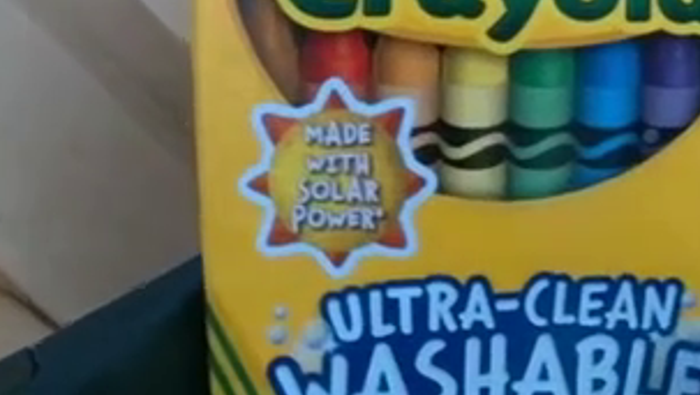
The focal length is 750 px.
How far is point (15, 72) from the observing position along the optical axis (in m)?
0.11

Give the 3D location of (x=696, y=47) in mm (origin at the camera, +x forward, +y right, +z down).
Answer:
(83, 40, -17)

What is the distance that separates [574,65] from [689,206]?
22 mm

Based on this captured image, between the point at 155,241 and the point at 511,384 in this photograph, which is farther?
the point at 155,241

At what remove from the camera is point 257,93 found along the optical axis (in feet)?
0.28

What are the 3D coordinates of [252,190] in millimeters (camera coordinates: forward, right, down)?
(87, -11, -1)

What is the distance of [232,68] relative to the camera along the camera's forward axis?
0.08 m

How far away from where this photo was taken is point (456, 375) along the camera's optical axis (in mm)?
90

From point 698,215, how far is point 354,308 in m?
0.04

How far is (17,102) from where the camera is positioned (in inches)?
4.54

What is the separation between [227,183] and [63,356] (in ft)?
0.08

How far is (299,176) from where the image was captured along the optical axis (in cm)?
8.6

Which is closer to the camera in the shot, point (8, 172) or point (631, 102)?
point (631, 102)

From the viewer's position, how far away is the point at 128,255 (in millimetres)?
122

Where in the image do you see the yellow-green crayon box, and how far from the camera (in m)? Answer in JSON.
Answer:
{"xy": [486, 197], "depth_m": 0.086}

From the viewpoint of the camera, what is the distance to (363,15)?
82 millimetres

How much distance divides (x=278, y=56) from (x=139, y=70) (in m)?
0.04
